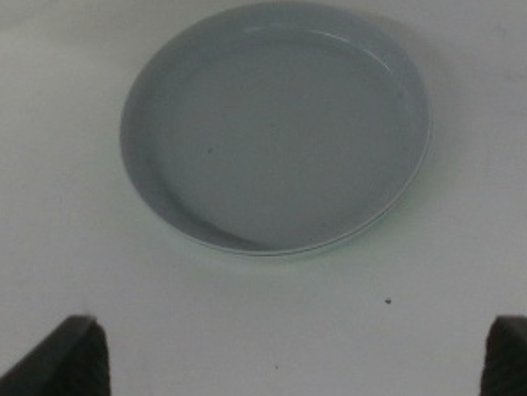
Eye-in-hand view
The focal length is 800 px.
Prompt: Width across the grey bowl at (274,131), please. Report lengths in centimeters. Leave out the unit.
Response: 18.4

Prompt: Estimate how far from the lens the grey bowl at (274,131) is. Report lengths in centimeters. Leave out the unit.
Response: 48.5

